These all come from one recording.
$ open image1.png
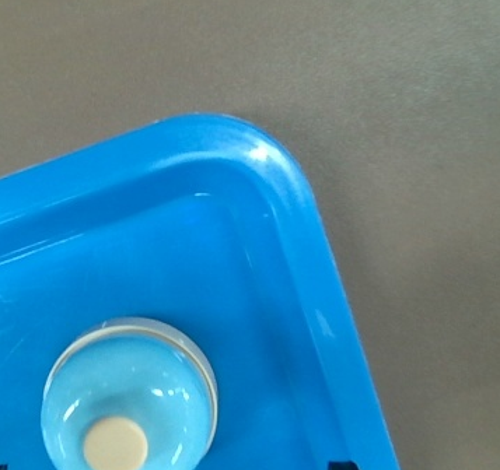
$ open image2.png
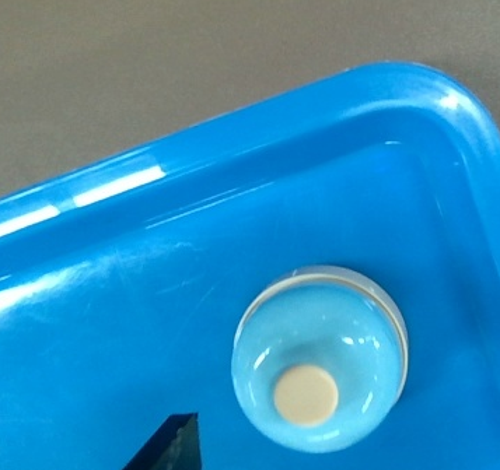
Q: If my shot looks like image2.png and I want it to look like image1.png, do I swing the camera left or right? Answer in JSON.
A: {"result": "right"}
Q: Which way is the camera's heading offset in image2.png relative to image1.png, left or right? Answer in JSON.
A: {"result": "left"}
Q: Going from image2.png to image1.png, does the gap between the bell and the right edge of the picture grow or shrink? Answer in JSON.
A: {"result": "grow"}
